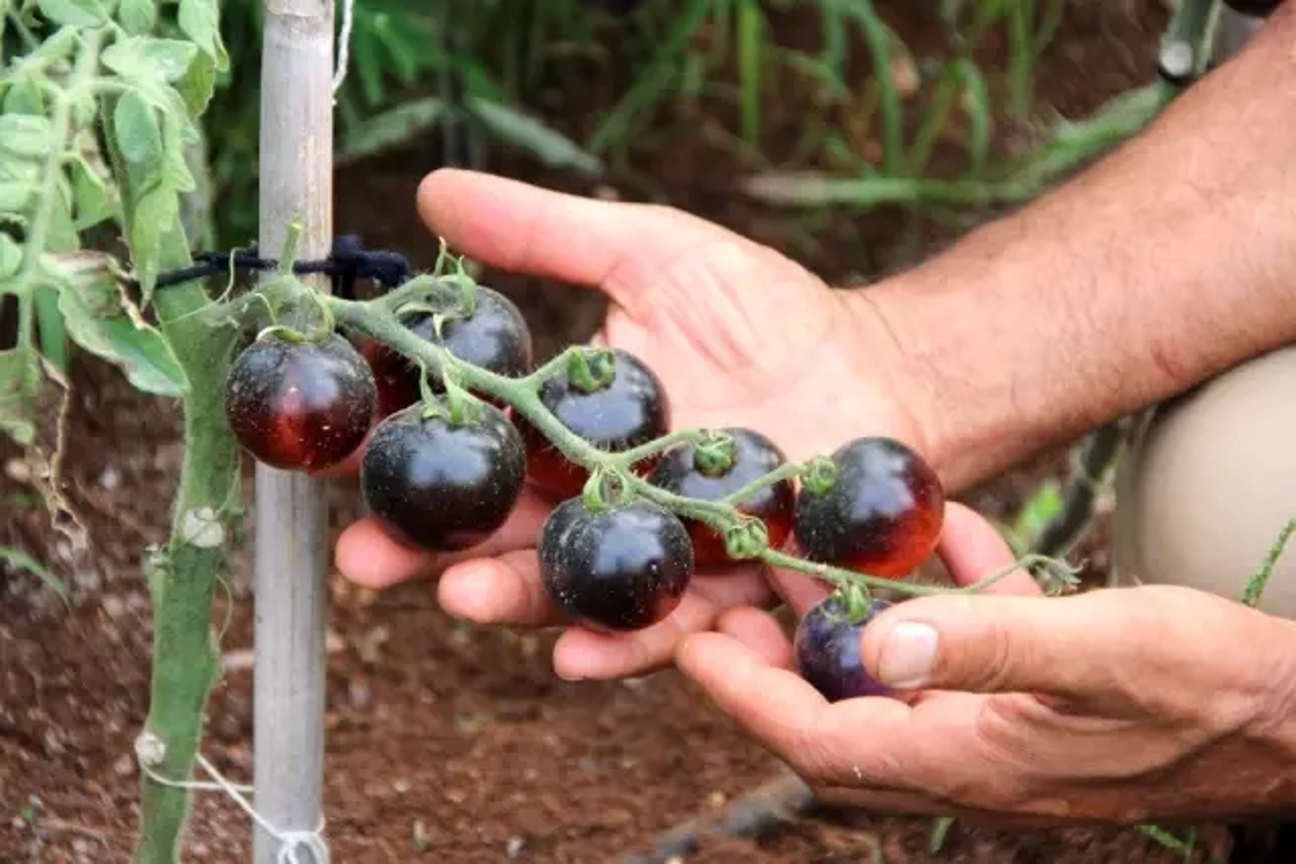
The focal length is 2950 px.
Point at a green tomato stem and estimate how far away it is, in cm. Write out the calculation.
Location: (620, 462)
Endpoints: (322, 298), (1064, 565)
Size in pixels = sqrt((1064 - 322)^2 + (565 - 298)^2) = 789 px
Real size: about 21.3 cm
Depth = focal length * real size / size in pixels = 2950 * 21.3 / 789 = 79.6 cm
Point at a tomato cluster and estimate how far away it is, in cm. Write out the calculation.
Location: (584, 537)
Endpoints: (231, 379), (918, 561)
Size in pixels = sqrt((918 - 231)^2 + (561 - 379)^2) = 711 px
Real size: about 19.7 cm
Depth = focal length * real size / size in pixels = 2950 * 19.7 / 711 = 81.7 cm
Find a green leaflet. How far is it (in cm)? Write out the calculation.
Location: (118, 332)
Endpoints: (65, 274), (179, 395)
Size in pixels = sqrt((179 - 65)^2 + (395 - 274)^2) = 166 px
Real size: about 4.1 cm
Depth = focal length * real size / size in pixels = 2950 * 4.1 / 166 = 72.9 cm
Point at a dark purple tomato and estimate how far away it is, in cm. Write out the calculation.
Location: (462, 340)
Endpoints: (375, 377), (525, 322)
Size in pixels = sqrt((525 - 375)^2 + (377 - 322)^2) = 160 px
Real size: about 4.5 cm
Depth = focal length * real size / size in pixels = 2950 * 4.5 / 160 = 83.0 cm
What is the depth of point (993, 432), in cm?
105.3
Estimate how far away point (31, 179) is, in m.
0.709
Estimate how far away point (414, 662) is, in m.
1.155
